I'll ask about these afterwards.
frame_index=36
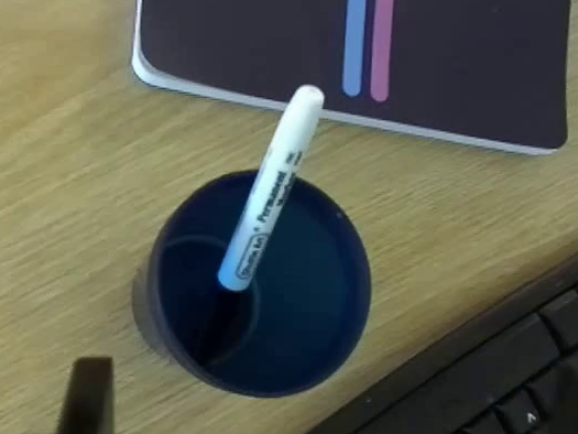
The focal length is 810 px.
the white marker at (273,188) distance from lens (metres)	0.25
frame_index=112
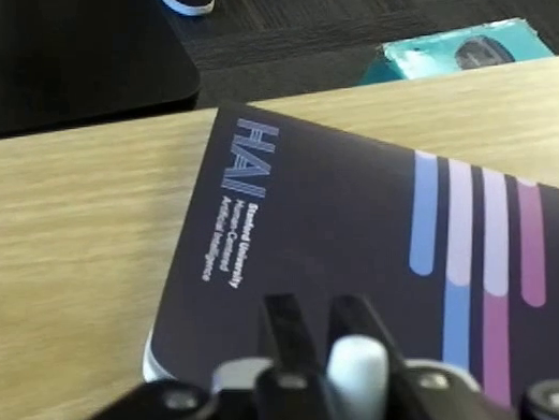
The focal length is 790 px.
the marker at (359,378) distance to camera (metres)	0.14
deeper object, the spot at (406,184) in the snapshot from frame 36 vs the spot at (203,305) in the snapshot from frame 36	spot at (406,184) in the snapshot from frame 36
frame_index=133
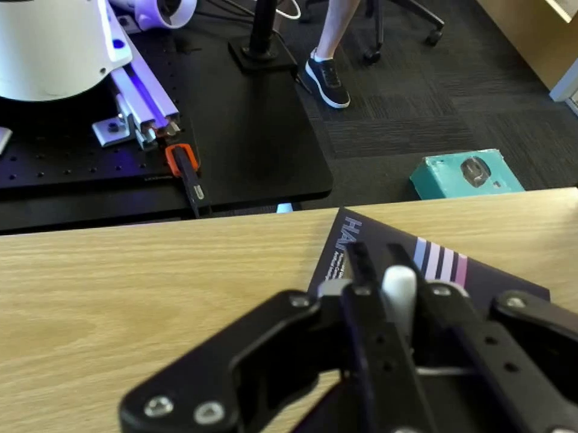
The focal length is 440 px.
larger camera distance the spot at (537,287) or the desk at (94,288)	spot at (537,287)
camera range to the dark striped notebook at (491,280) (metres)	0.41
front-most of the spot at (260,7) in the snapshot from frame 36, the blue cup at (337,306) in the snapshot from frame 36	blue cup at (337,306) in the snapshot from frame 36
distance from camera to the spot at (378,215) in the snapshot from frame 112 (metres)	0.30
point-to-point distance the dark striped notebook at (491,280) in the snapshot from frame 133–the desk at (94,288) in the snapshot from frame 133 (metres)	0.35
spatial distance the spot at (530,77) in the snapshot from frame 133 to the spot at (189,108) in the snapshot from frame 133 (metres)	2.16
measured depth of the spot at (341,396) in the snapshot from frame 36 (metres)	0.36
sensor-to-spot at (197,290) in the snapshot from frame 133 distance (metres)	0.37
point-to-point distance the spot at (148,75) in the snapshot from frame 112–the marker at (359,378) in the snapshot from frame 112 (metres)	0.31
